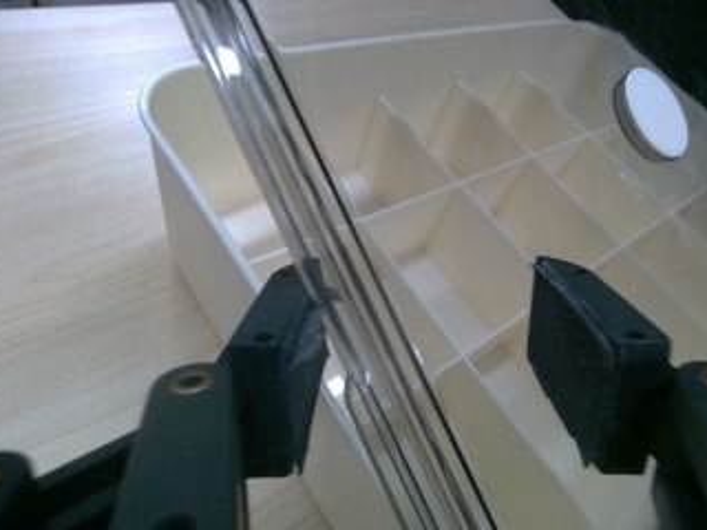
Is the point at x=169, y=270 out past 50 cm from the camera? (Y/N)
N

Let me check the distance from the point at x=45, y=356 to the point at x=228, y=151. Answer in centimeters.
Estimated: 10.3 cm.

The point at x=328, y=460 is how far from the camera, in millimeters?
132 mm.

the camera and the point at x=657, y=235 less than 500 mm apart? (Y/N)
Y

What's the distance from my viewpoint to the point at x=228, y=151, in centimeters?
Close to 20.5 cm.

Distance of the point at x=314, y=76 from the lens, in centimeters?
It's roughly 20.5 cm from the lens.

